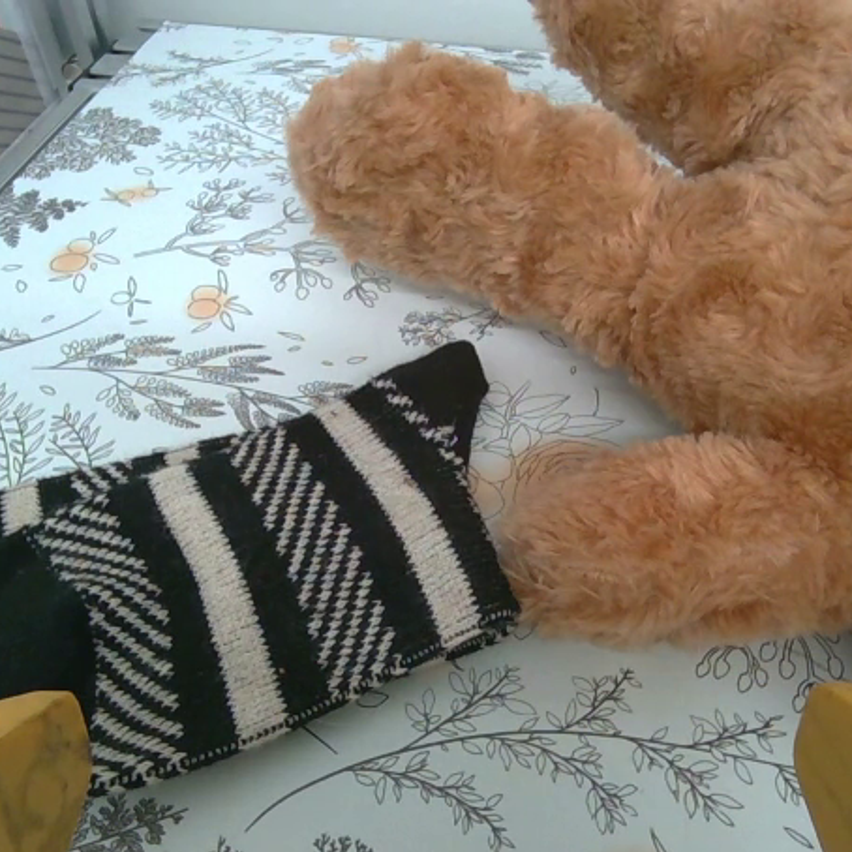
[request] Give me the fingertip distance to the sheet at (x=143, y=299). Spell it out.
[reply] two hundred four millimetres
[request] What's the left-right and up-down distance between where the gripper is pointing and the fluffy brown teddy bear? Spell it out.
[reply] seventy-eight millimetres to the right, thirty-seven millimetres up
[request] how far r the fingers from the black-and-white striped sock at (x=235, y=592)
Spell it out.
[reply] eighty-seven millimetres
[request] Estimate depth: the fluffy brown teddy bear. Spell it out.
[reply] one hundred fifty-two millimetres
